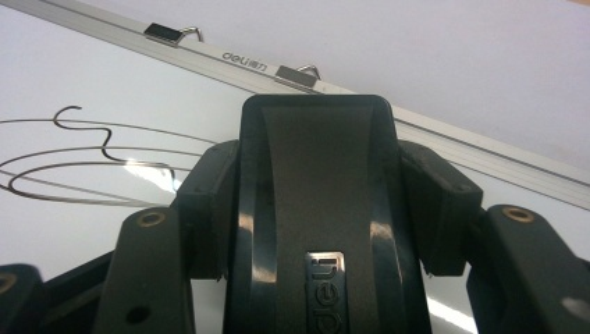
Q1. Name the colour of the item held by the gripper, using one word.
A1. Black

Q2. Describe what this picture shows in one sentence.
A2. A gripper holds a black object with a deli logo in front of a white board with a metal rail, with some curved wire on the left.

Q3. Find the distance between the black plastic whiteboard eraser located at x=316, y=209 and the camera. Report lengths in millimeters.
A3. Approximately 75 mm.

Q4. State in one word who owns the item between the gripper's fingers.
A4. Unknown

